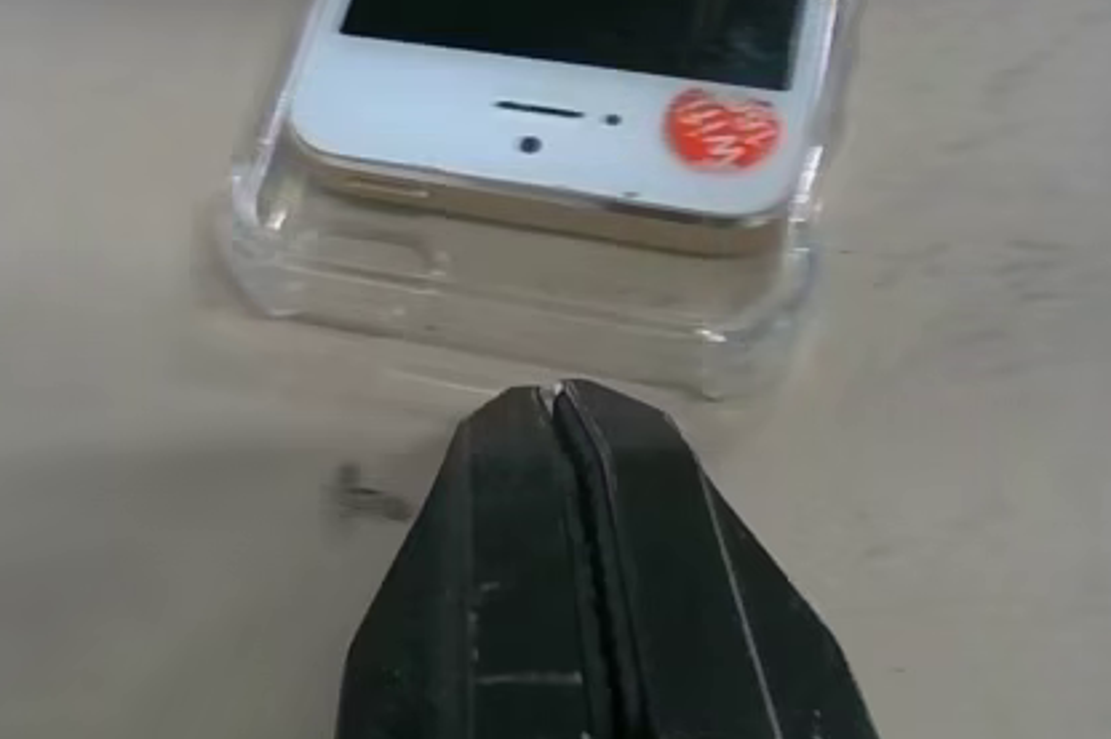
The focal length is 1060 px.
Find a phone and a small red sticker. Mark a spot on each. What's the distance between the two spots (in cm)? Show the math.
Phone: pixel (572, 28), depth ≈ 11.5 cm
Small red sticker: pixel (717, 134), depth ≈ 10.6 cm
Offset across the image ≈ 1.9 cm
Depth offset = 11.5 − 10.6 = 0.9 cm
Distance = √(offset across the image² + depth offset²) = √(1.9² + 0.9²) = 2.1 cm
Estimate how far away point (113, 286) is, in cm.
11.5
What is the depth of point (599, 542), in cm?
7.0
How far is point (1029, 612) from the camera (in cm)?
8.7
